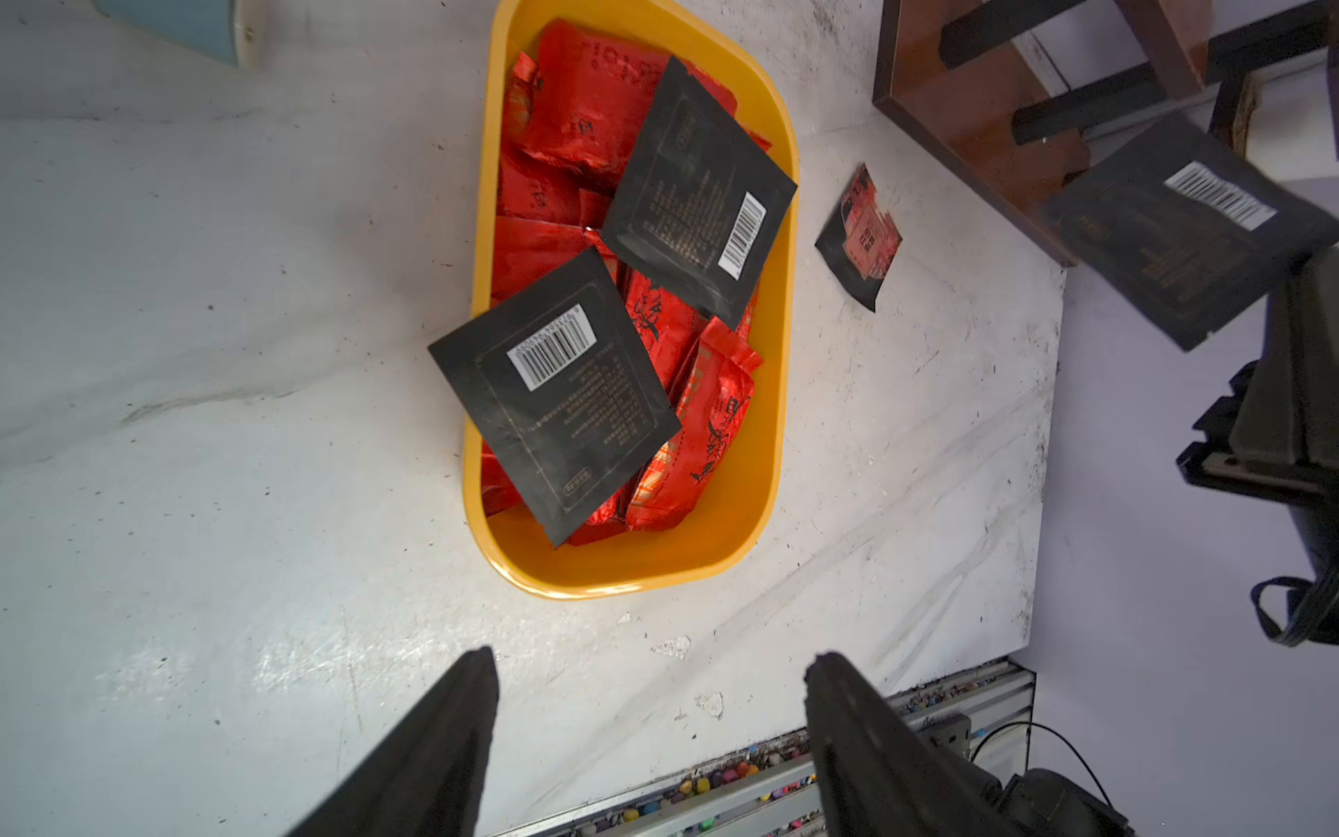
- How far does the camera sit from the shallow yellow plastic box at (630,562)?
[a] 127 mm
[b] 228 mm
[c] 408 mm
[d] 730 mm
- b
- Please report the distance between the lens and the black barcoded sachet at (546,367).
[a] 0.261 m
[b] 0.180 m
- b
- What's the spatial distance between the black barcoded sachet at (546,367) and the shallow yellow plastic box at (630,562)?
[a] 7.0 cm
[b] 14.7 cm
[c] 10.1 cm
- c
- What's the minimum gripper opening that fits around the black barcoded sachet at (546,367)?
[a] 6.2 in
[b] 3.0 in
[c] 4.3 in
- b
